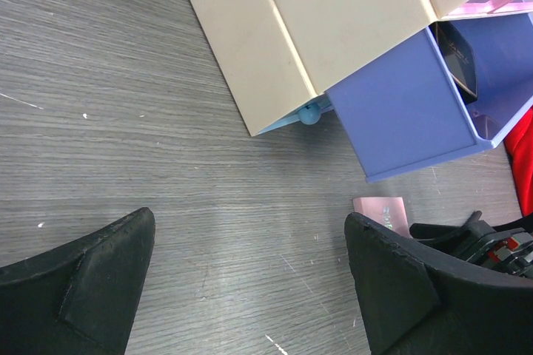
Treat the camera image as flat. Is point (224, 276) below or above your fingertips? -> below
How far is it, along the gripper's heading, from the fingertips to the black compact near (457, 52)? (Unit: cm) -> 16.9 cm
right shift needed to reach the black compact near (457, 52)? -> yes
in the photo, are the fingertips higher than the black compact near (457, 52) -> no
